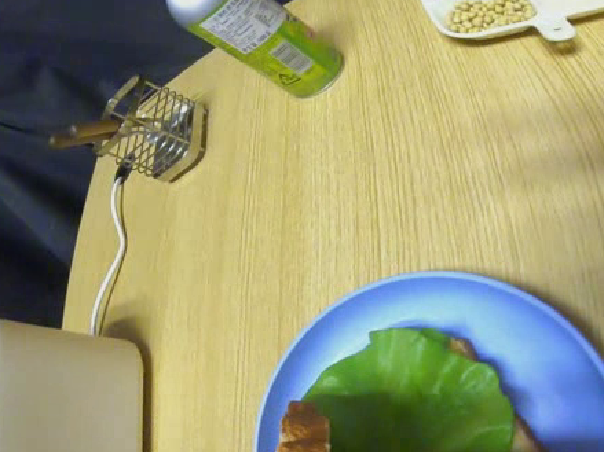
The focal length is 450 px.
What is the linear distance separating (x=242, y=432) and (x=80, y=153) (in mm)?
935

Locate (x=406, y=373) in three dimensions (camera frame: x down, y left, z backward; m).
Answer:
(0.079, -0.051, -0.201)

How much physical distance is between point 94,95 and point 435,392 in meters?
1.052

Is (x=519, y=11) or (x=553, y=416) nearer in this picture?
(x=553, y=416)

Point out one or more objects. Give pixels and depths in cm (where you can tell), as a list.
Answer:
- green-labelled metal bottle [249, 28]: 31.6 cm
- blue plate [578, 364]: 15.5 cm
- light wooden table [511, 160]: 24.1 cm
- small wire rack [154, 127]
- cream-white toaster [58, 430]: 30.1 cm

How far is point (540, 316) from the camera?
0.172 m

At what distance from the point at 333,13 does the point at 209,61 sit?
8.94 inches

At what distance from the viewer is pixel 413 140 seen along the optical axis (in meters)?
0.296

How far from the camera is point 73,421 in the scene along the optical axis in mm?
316

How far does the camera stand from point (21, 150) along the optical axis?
2.966 feet

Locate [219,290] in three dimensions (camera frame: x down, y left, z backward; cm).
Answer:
(6.1, 7.0, -37.4)

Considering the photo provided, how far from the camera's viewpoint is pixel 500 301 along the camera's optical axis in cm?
19.0

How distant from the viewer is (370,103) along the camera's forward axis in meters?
0.338

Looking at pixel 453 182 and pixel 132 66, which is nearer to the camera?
pixel 453 182

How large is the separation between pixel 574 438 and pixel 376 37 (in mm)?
374

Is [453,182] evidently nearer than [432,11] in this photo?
Yes

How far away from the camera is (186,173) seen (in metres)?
0.495

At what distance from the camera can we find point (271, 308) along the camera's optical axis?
323mm
